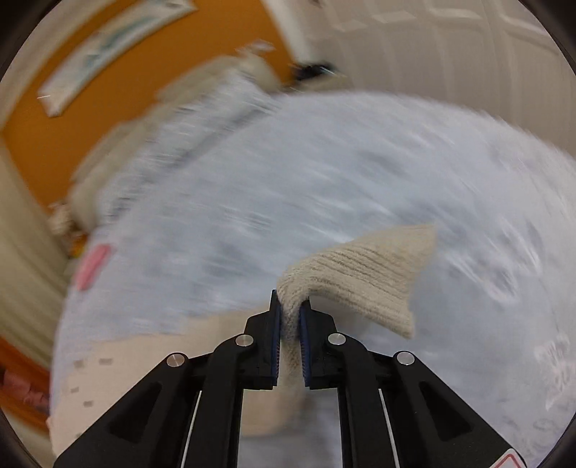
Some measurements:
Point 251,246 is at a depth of 32.1 cm.
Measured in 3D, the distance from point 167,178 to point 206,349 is 90.3 cm.
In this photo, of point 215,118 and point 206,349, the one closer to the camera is point 206,349.
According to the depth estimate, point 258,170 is 48.8 cm from the camera.
